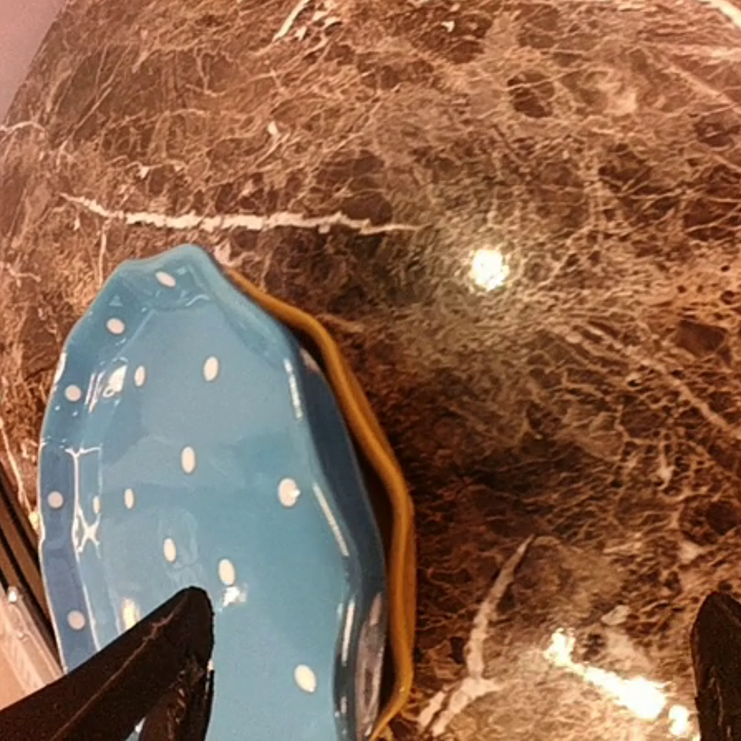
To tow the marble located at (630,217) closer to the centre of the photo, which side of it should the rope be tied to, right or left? left
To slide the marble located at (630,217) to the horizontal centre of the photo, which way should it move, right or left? left
